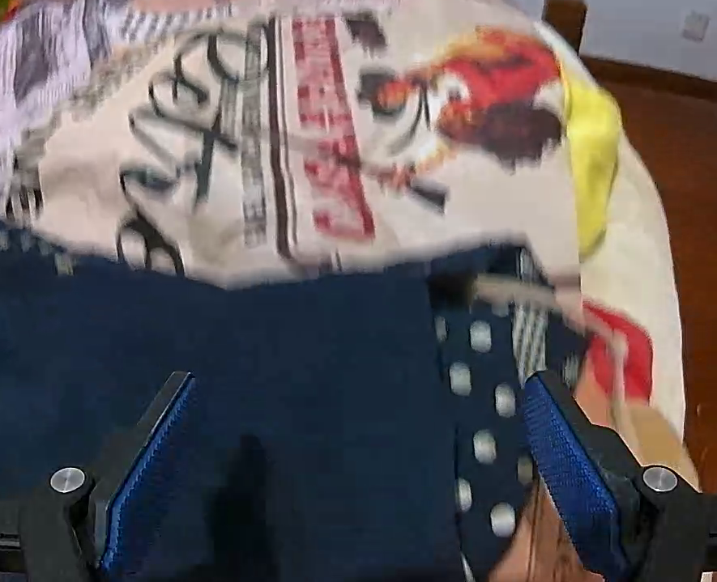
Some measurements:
### How far into the scene is the spot @ <276, 118>, counting from the camera? [centimeters] Answer in a sentence.
I'd estimate 32.9 cm.

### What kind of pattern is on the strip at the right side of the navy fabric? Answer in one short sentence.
It has white dots on a dark background.

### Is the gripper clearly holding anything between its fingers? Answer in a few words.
No, nothing clearly gripped.

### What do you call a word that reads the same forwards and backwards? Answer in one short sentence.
It is called a palindrome.

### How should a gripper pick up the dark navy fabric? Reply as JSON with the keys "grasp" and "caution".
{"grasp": "Pinch a loose edge or fold of the fabric and lift slowly", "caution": "Avoid catching the other cloth underneath or the person's hand nearby"}

